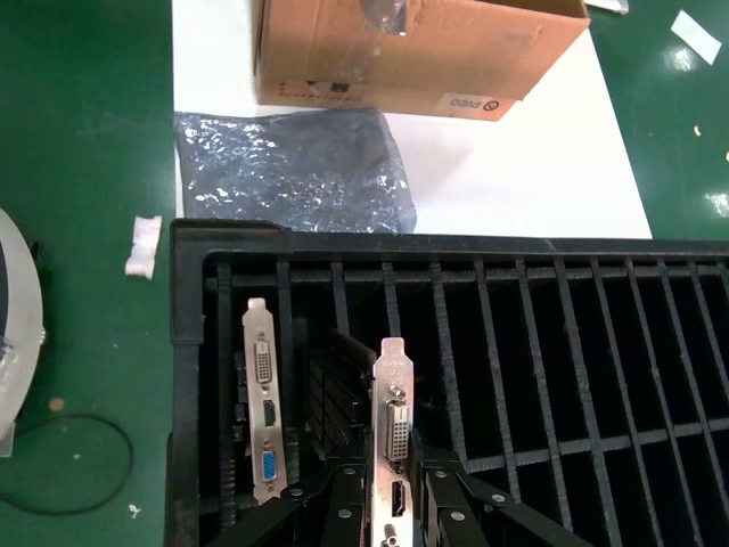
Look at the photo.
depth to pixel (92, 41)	115.5 cm
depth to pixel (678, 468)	36.1 cm
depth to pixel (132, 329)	102.2 cm
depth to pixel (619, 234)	58.5 cm
